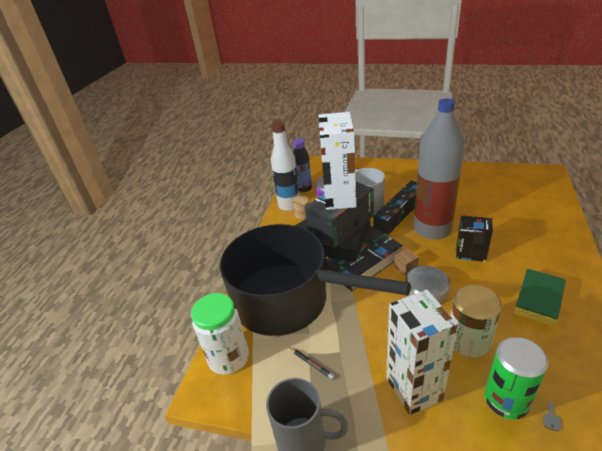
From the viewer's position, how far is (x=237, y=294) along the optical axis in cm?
79.4

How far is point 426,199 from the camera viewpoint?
3.125ft

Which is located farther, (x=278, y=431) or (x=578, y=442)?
(x=578, y=442)

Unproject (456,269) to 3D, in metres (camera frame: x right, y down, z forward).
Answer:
(0.326, 0.092, 0.930)

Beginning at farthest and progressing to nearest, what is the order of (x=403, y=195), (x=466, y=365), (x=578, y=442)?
(x=403, y=195)
(x=466, y=365)
(x=578, y=442)

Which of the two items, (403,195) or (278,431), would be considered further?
(403,195)

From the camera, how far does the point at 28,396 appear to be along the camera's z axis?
1.495m

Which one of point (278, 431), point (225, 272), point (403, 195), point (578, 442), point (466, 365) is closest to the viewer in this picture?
point (278, 431)

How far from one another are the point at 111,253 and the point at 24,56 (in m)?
0.901

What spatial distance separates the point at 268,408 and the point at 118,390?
1.078m

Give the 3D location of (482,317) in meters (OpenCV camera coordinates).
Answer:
(0.284, 0.144, 0.696)

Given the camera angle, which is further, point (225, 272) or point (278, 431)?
point (225, 272)

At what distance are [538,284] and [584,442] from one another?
28.9cm

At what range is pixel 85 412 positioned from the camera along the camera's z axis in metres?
1.427

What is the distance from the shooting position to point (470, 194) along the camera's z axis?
112.5 cm

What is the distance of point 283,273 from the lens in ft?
3.162

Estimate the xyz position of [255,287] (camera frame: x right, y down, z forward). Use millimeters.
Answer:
(-97, 133, 939)

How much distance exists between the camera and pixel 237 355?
2.507 feet

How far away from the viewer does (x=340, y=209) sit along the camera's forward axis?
2.931ft

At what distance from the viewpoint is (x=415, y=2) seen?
1790 millimetres

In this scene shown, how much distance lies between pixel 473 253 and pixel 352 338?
12.87 inches

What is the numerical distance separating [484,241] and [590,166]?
1.716 meters

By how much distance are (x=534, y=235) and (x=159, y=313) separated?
134.3cm
